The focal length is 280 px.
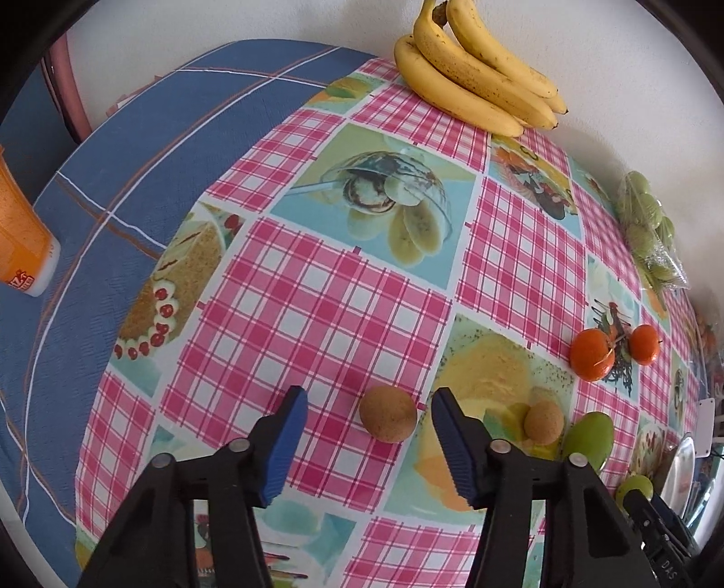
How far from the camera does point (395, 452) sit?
0.127 metres

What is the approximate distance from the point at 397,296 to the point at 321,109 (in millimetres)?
187

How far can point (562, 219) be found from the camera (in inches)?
8.08

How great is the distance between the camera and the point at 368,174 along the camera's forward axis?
0.572ft

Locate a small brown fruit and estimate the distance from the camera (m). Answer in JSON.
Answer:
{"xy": [388, 419], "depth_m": 0.111}

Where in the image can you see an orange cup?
[18, 231]

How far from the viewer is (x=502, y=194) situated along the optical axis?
195mm

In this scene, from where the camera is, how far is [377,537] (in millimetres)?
111

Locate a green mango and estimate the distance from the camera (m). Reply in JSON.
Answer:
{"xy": [588, 438], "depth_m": 0.120}

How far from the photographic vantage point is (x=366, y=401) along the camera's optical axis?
0.117 m

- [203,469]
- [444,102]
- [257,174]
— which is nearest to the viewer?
[203,469]

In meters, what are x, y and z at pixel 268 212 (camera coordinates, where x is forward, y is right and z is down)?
(0.152, -0.059, -0.064)

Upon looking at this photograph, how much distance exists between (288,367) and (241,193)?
11.5 cm

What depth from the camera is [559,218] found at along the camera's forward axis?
20.4 centimetres

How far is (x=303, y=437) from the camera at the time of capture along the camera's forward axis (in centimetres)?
12.1

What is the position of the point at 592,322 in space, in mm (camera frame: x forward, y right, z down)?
(179, 192, 3)

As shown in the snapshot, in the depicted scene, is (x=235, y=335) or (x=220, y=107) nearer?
(x=235, y=335)

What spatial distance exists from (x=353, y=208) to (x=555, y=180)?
0.251 meters

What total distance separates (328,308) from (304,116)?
176mm

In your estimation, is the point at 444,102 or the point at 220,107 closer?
the point at 220,107
